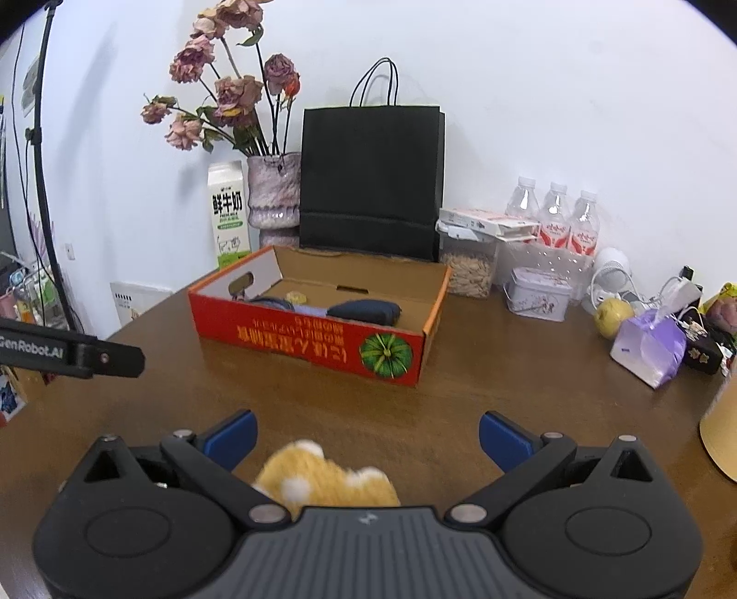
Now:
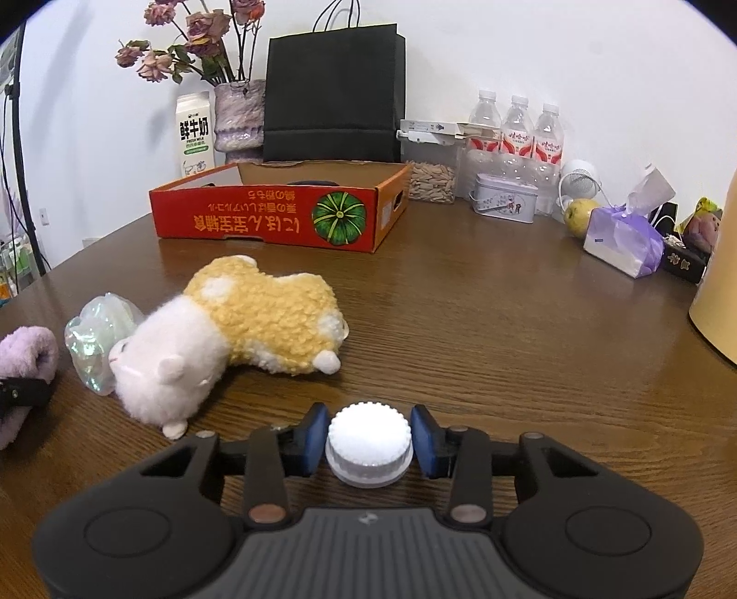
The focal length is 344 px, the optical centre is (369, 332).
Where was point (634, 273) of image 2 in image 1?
[655, 384]
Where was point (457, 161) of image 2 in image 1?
[494, 257]
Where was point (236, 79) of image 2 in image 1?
[270, 152]
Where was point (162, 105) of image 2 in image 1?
[192, 160]
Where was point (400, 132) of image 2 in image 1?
[439, 224]
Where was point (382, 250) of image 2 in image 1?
[424, 381]
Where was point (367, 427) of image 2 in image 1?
out of view
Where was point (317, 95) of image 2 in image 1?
[355, 180]
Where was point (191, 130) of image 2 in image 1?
[225, 204]
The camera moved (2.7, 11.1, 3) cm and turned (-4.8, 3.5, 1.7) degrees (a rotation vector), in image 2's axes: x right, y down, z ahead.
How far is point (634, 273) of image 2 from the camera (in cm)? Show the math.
Match in image 1: (655, 384)
Lens distortion: too large to triangulate
Depth ≈ 35.7 cm
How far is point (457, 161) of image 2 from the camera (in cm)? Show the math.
Match in image 1: (494, 257)
Lens distortion: too large to triangulate
Depth ≈ 52.1 cm
